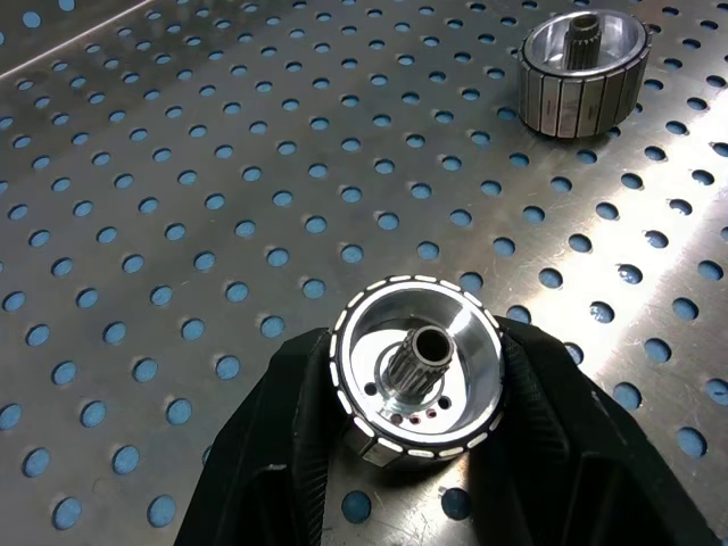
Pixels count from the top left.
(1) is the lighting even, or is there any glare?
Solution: uneven, with bright glare on the right
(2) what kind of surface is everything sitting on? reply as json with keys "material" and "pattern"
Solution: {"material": "metal", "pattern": "rows of round holes"}
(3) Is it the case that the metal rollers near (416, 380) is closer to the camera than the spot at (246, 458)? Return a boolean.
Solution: false
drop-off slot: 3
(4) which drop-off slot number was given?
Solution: the drop-off slot given is 3.
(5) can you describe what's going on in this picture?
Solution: a dark gripper is at the bottom of the view, with a round, silver metal part between its fingers. a similar part stands by itself toward the top right. both are over a shiny metal sheet full of round holes, with blue showing through many of them.
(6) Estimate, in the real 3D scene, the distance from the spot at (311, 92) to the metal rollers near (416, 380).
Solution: 0.116 meters
